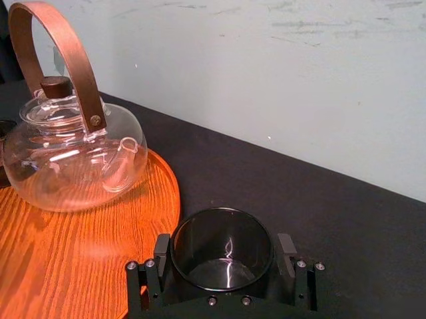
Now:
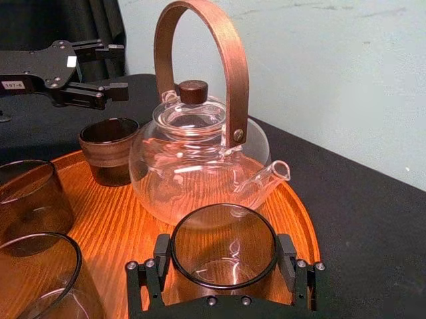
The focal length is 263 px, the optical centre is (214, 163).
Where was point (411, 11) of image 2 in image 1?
[243, 10]
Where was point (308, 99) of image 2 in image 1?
[190, 87]
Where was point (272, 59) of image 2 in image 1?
[156, 53]
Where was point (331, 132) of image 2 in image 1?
[212, 114]
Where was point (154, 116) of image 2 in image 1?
[21, 114]
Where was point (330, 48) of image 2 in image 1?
[197, 41]
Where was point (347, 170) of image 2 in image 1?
[225, 145]
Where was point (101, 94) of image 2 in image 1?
out of view
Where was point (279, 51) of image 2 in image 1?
[160, 46]
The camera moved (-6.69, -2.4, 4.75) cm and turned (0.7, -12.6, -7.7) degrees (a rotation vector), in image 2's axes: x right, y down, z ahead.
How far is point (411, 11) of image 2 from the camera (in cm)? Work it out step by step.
Match in image 1: (243, 10)
Lens distortion: small
Corrected for the turn = (243, 10) rotated by (-0.7, 12.6, 7.7) degrees = (325, 15)
Disparity in x = 325 - 411 = -86 px
Pixels from centre = 325 - 214 = 111 px
Depth = (focal length × move right - pixels from centre × move ahead) / disparity = (263 × (-6.69) - 111 × 4.75) / (-86) = (-1759.47 - 527.25) / (-86) = -2286.72 / (-86) = 26.6 cm
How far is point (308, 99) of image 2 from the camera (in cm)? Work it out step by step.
Match in image 1: (190, 87)
Lens distortion: small
Corrected for the turn = (190, 87) rotated by (-0.7, 12.6, 7.7) degrees = (258, 91)
Disparity in x = 258 - 308 = -50 px
Pixels from centre = 258 - 214 = 44 px
Depth = (focal length × move right - pixels from centre × move ahead) / disparity = (263 × (-6.69) - 44 × 4.75) / (-50) = (-1759.47 - 209) / (-50) = -1968.47 / (-50) = 39.4 cm
